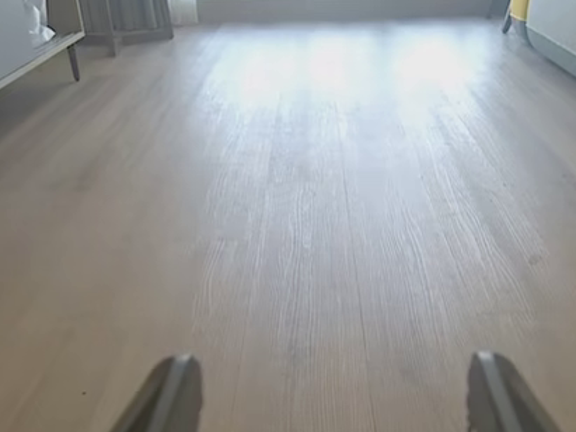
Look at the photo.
Q1. What is the distance between the camera and the surface at (93,133)? Answer in feet.
A1. 6.4 feet

Q2. Find the distance between the surface at (103,354) and the camera. Answer in feet.
A2. 3.3 feet

Q3. Along the viewing direction, how far away is the surface at (257,246)? Answer in feet.
A3. 4.2 feet

Q4. Is the surface at (147,310) less than 2 feet away from where the picture was taken? Write 1 for yes and 0 for no.
A4. 0

